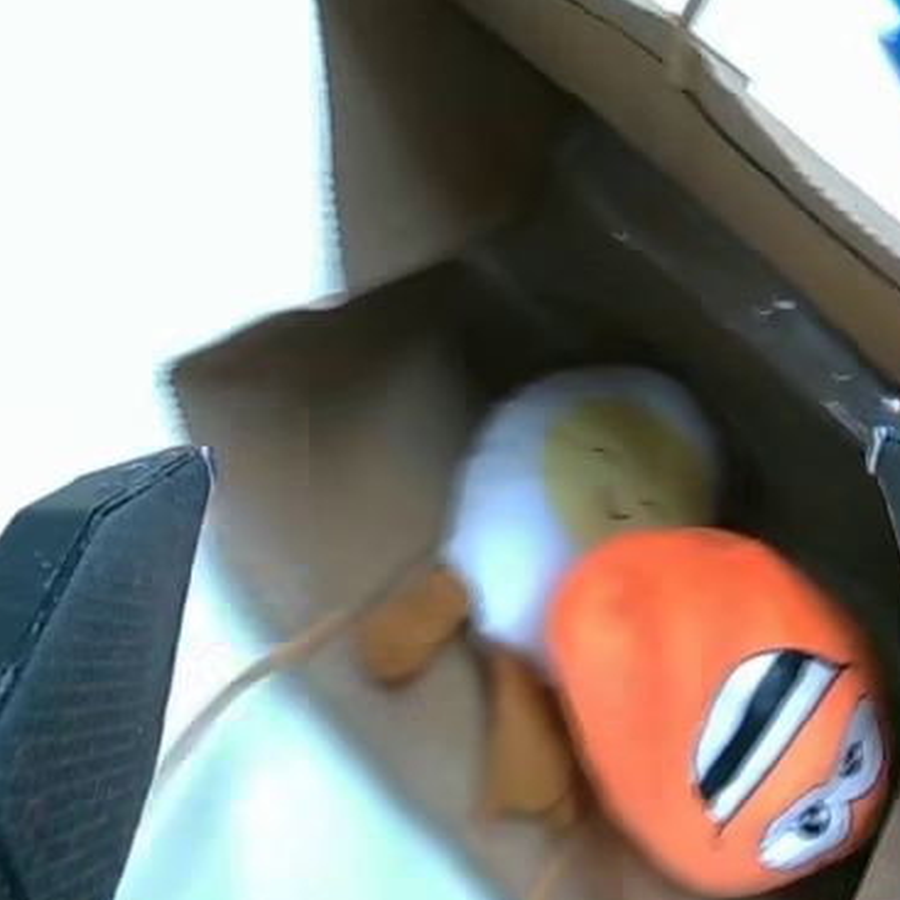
estimated width of the orange plush carrot @ (719, 687) (inches) = 3
the orange plush carrot @ (719, 687) distance from viewpoint (inches) = 8
